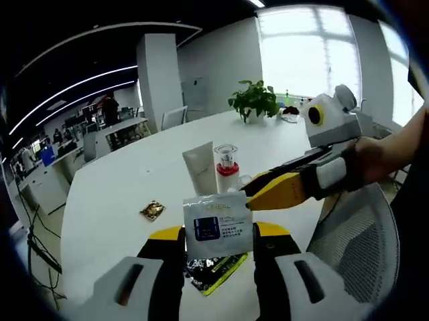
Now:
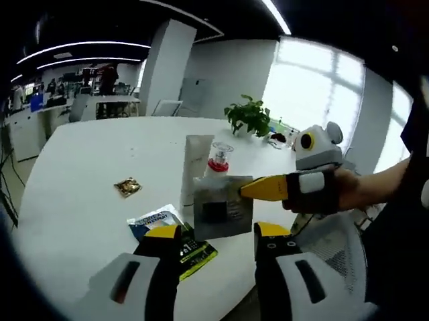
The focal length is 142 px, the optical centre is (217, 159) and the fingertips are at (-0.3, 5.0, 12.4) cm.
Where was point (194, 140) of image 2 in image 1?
[191, 155]
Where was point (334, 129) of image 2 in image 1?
[344, 92]
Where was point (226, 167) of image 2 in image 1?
[237, 168]
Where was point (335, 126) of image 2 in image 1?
[344, 89]
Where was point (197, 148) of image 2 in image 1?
[197, 162]
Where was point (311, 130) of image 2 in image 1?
[317, 102]
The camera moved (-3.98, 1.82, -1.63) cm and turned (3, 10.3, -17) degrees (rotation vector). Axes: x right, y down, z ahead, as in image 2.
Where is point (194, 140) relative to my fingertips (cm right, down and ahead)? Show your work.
Match in image 1: (191, 155)
Lens distortion: small
Corrected for the turn = (191, 155) rotated by (-3, -10.3, 17) degrees = (165, 151)
Disparity in x = 165 - 194 = -29 px
Pixels from centre = 165 - 217 = -52 px
Depth = (focal length * move right - pixels from centre * move ahead) / disparity = (142 * (-3.98) - (-52) * (-1.63)) / (-29) = (-565.16 - 84.76) / (-29) = -649.92 / (-29) = 22.4 cm
Right of the camera ≈ -3.8 cm
Down from the camera ≈ -3.1 cm
Offset = (right, down, depth) - fingertips = (-3.8, -3.1, 22.4) - (-0.3, 5.0, 12.4) = (-3.5, -8.1, 10.0) cm
Would closing now pinch that exact spot? no
